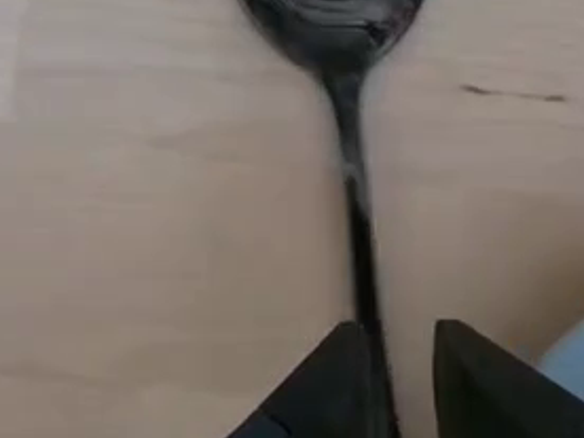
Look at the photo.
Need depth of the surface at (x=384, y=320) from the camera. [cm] 13.5 cm.
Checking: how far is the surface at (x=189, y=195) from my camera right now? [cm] 13.4 cm.
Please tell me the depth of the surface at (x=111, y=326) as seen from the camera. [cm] 13.5 cm.
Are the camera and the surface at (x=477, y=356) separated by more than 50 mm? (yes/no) Yes.
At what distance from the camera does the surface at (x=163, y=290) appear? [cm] 13.5 cm.
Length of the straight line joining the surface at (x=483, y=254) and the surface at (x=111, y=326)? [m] 0.076 m.
